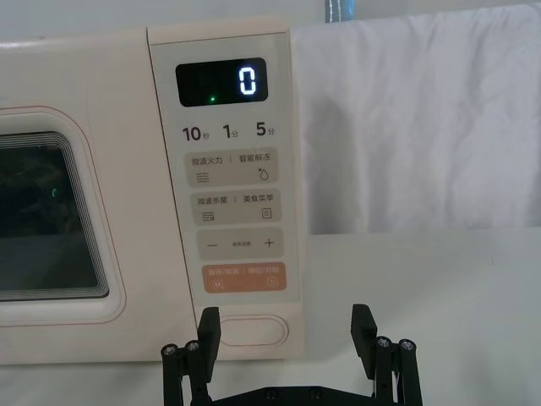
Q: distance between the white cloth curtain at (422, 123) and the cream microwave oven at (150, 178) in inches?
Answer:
17.8
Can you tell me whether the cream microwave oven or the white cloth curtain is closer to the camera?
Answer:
cream microwave oven
